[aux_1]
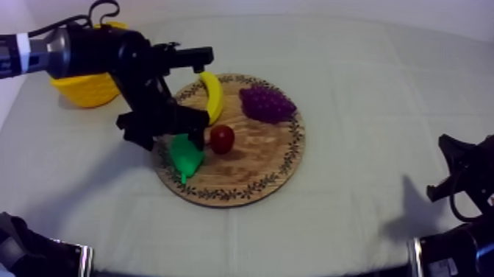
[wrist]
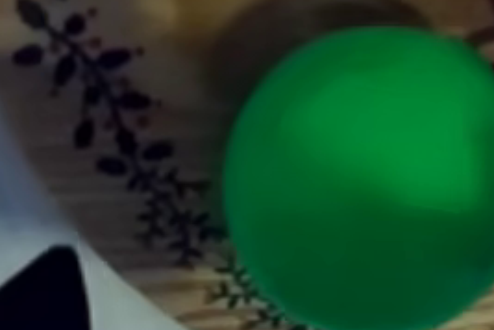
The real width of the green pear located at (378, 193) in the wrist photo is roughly seven centimetres.
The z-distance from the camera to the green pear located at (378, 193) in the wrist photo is fourteen centimetres.
